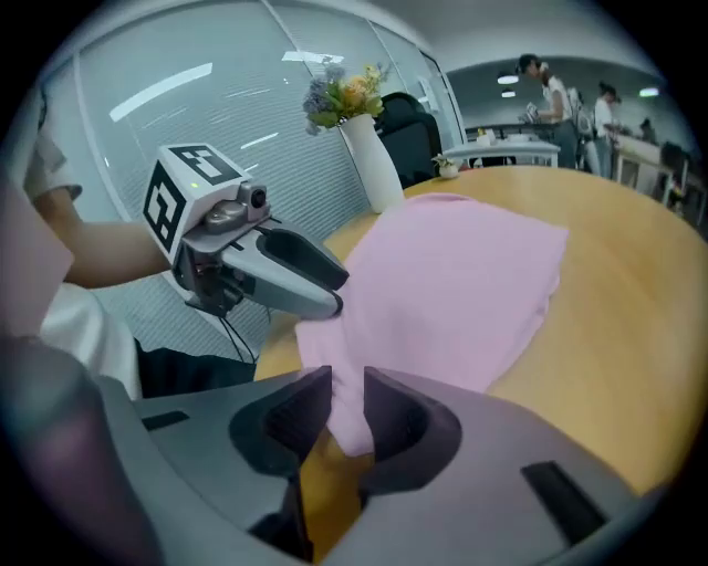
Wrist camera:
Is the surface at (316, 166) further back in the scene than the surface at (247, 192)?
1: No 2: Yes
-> 2
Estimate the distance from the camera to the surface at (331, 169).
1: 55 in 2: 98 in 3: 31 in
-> 3
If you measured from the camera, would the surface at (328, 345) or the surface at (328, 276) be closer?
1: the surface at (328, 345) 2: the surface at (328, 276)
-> 1
